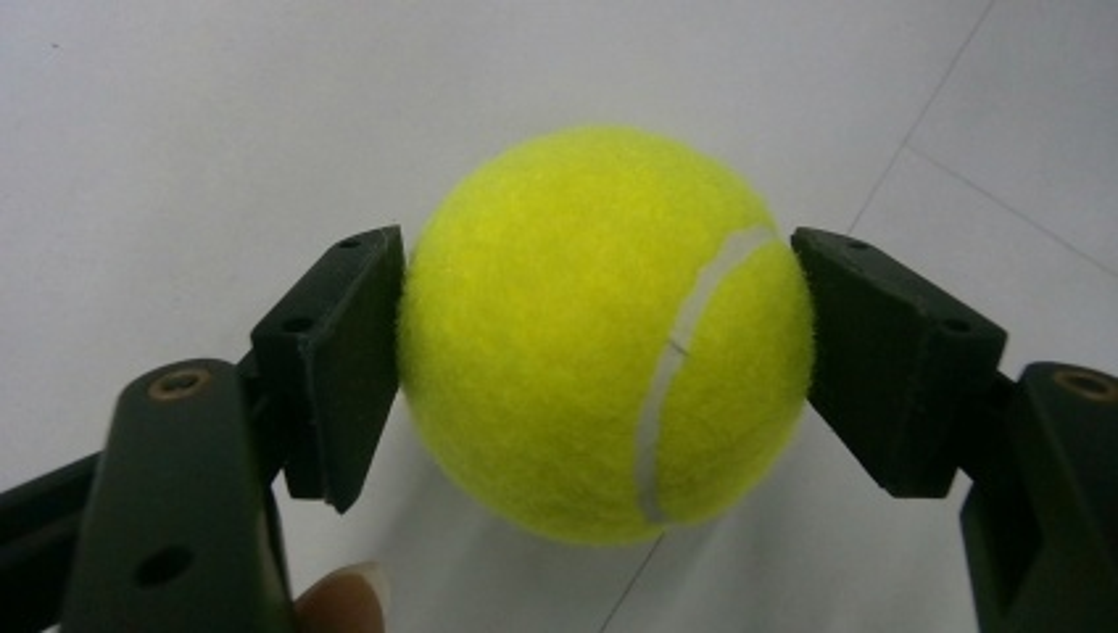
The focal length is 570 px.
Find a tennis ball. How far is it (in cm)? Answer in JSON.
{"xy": [607, 349], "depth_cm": 7.5}
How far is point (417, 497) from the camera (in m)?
0.119
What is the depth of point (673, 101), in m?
0.146
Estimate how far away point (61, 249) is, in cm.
12.7
